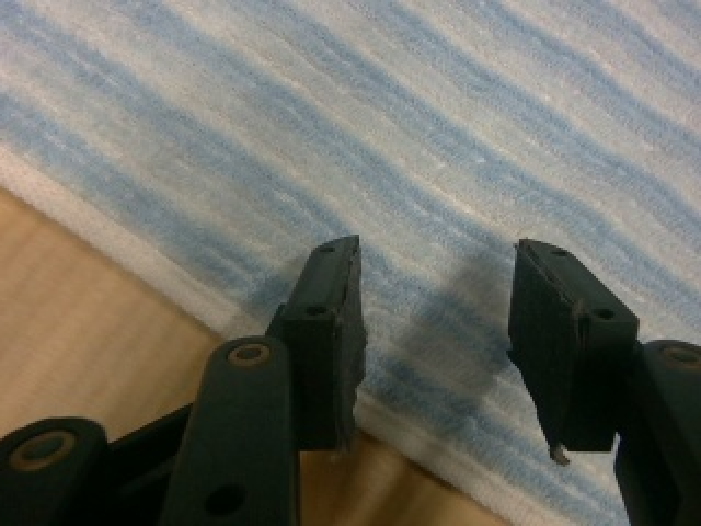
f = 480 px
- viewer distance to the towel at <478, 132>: 13.6 cm
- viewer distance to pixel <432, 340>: 12.8 cm
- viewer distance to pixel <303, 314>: 7.6 cm
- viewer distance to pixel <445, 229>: 13.2 cm
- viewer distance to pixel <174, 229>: 12.7 cm
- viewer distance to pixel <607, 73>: 14.0 cm
